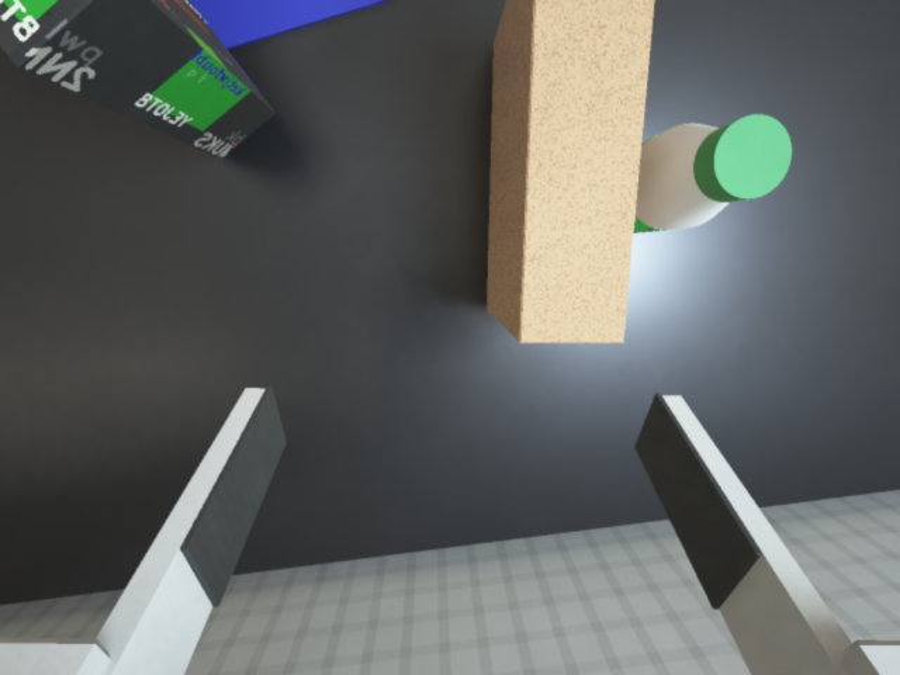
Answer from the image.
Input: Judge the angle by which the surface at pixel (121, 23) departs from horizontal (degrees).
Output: 90
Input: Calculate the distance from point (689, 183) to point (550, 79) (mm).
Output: 73
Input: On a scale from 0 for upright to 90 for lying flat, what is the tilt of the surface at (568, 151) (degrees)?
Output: 90
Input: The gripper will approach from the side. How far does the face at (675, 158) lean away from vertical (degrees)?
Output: 21
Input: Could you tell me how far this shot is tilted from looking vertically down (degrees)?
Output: 11
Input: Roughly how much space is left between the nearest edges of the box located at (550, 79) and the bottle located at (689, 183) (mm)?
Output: 9
